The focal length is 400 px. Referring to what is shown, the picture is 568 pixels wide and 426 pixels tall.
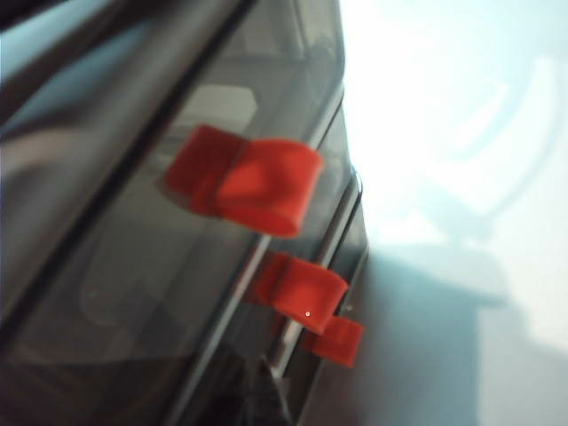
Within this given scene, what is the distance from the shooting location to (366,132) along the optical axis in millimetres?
236

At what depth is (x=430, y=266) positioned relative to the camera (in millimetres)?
184

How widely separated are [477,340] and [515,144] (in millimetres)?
106

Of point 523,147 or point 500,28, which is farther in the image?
point 500,28

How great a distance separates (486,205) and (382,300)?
6.9 cm

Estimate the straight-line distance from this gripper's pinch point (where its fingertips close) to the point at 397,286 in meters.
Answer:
0.105

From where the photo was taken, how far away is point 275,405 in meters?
0.080

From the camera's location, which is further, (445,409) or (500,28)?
(500,28)

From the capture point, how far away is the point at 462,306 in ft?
0.563

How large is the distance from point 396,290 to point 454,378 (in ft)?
0.136

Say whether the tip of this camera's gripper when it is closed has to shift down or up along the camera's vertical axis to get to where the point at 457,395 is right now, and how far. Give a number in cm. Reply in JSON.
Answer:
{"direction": "down", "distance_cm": 3.1}

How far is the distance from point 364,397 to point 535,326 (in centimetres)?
7.4

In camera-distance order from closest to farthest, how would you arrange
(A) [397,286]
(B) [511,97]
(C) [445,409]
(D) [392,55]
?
(C) [445,409] < (A) [397,286] < (B) [511,97] < (D) [392,55]

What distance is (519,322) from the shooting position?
0.535ft

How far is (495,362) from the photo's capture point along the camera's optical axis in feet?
0.517

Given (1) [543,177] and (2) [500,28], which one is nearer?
(1) [543,177]

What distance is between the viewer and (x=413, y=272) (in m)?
0.185

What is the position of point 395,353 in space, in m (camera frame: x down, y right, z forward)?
(0.058, 0.043, 0.168)

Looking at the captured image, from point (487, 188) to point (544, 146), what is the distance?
1.49 inches

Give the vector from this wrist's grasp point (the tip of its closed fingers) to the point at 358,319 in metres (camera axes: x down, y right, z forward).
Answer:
(0.009, 0.039, 0.084)

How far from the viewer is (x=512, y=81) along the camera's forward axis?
231 mm

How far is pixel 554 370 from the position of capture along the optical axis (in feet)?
0.497

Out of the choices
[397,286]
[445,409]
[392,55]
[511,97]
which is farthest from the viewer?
[392,55]

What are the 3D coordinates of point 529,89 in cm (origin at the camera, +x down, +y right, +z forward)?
(-6.9, 13.2, 22.5)

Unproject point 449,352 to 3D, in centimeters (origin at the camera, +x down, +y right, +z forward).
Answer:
(5.6, 6.4, 16.3)

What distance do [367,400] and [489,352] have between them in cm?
5.2
